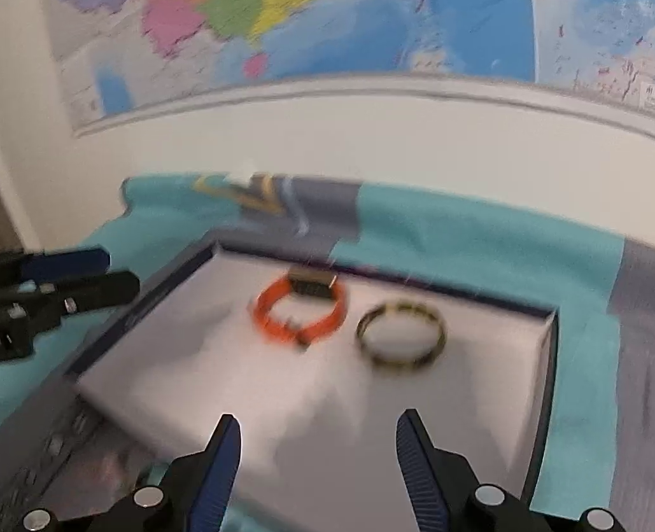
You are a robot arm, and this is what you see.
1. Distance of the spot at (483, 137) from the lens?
30.5 cm
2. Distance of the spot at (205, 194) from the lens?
49.5 cm
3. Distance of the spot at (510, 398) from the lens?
20.6 cm
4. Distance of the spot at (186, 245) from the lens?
43.4 cm
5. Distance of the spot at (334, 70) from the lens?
34.3 cm
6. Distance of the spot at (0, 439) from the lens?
21.4 cm
